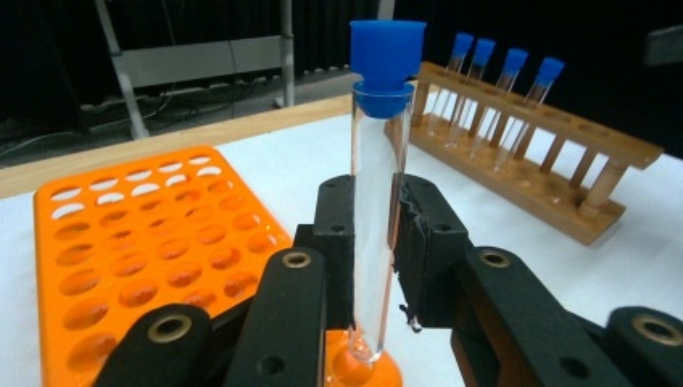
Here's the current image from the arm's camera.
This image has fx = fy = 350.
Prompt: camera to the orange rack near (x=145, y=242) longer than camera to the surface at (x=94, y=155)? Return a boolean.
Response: False

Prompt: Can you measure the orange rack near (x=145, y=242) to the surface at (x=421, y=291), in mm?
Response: 182 mm

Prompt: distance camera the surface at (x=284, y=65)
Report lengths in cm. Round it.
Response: 178 cm

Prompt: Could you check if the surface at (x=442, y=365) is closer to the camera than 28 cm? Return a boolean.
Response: True

